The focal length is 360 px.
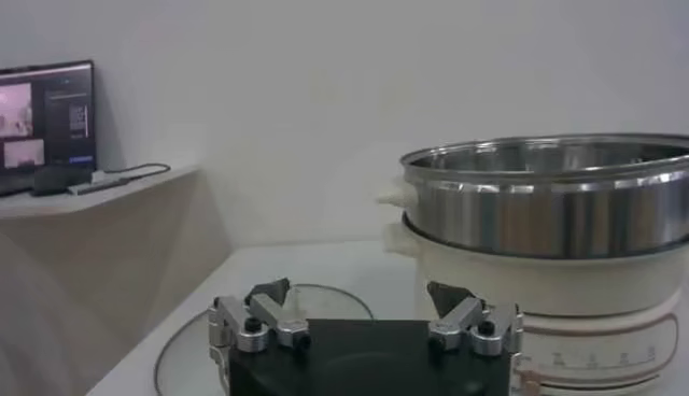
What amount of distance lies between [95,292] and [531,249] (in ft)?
3.459

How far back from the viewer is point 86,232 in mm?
888

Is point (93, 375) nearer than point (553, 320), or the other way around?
point (553, 320)

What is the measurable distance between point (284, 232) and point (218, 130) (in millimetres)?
275

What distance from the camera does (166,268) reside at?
2.896 ft

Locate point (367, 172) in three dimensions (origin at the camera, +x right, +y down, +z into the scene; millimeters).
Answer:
(46, -58, 769)

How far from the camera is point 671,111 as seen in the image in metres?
0.645

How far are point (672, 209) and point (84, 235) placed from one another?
1.108 m

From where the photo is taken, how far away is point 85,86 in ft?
2.611

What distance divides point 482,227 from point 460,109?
47.5cm

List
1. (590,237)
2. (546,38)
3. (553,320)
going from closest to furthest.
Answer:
(590,237), (553,320), (546,38)

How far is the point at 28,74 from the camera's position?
81.0 cm

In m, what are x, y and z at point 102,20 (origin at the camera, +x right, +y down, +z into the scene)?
(-0.544, -0.399, 0.783)

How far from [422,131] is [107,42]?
28.84 inches

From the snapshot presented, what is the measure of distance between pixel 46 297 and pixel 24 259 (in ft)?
0.380

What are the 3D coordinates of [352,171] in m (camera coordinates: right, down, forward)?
(0.014, -0.061, 0.772)

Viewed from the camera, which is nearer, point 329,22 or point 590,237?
point 590,237

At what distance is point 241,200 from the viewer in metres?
0.817

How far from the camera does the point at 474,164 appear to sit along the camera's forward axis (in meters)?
0.514

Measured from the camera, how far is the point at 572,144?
0.473m

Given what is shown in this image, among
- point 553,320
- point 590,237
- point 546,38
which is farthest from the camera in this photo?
point 546,38

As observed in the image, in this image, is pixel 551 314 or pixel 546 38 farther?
pixel 546 38

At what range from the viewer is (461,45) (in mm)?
696
